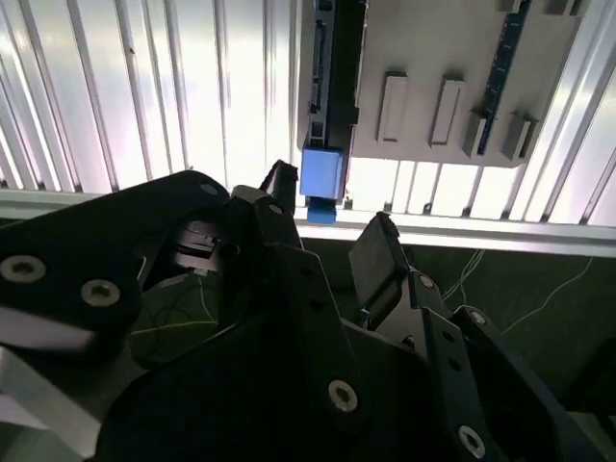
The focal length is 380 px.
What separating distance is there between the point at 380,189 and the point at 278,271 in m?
0.303

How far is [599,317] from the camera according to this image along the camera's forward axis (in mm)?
1534

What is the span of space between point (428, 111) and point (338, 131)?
16.9 centimetres

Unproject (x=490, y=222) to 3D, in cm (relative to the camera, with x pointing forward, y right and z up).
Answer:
(38.8, 18.8, 0.6)

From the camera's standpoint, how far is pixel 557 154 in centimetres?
34.7

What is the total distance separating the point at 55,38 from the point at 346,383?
1.252 ft

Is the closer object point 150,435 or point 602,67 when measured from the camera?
point 150,435

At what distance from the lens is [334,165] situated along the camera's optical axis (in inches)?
7.72

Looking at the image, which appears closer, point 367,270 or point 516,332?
point 367,270

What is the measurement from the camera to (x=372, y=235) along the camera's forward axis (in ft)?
0.496

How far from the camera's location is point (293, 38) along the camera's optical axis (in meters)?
0.310

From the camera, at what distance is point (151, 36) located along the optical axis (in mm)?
314

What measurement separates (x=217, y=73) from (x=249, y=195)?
0.242m

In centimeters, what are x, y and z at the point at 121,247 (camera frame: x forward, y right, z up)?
(7.6, -3.7, -0.4)

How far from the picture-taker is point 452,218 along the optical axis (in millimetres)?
389

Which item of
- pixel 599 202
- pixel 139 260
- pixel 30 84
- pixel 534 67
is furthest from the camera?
pixel 599 202

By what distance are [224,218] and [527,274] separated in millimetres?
1595

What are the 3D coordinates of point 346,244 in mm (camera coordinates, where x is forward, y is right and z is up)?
(1393, 144, -61)

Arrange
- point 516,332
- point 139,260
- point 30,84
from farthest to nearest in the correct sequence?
1. point 516,332
2. point 30,84
3. point 139,260

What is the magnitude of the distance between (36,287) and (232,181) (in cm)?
32.7

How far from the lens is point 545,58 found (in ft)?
0.988

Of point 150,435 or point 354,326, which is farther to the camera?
point 354,326

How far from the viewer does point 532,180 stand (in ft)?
1.188
